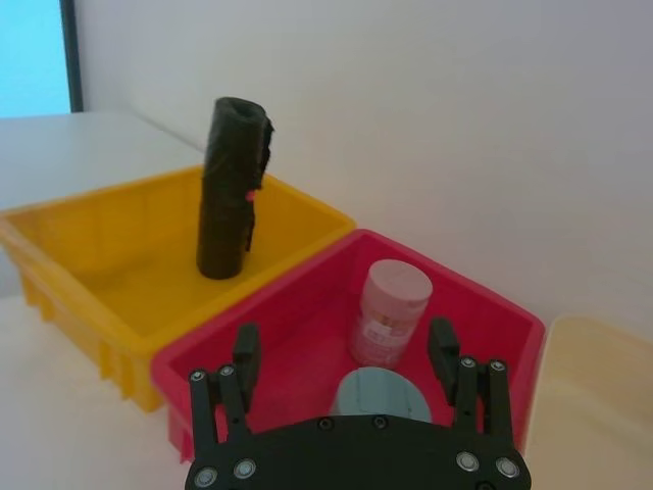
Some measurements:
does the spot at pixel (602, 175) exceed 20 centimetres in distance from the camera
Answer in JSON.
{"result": true}
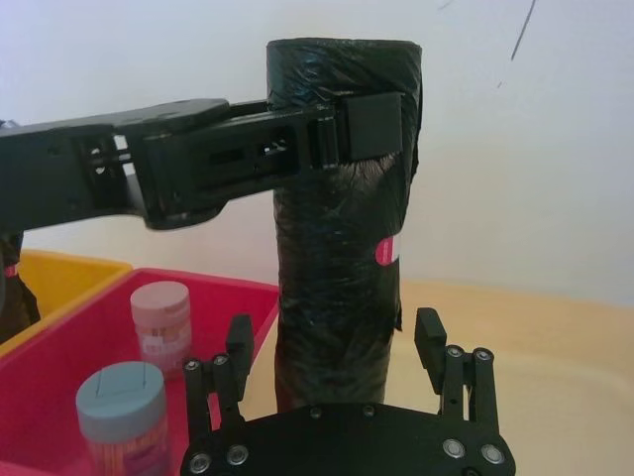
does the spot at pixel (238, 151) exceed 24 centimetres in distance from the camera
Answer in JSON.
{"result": false}
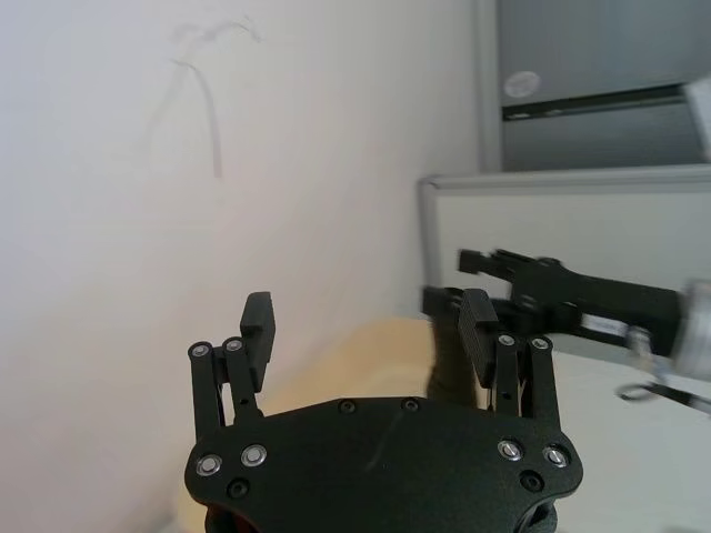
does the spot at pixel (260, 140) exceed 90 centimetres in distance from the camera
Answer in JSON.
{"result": false}
